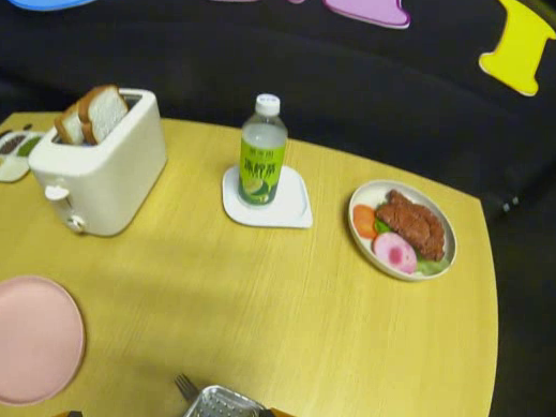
Find the distance between the round pale-wood tabletop near (316,334) and the camera. Measure in inches. Roughly is fine. Don't use digits.
seventeen inches

What is the distance between the camera and the surface at (304,367)? Measure in inches. Roughly is fine. Don't use digits.
sixteen inches

I'm wondering how far the surface at (347,321) is from the surface at (246,190). Measure in inches. Roughly is fine. Don't use digits.
ten inches

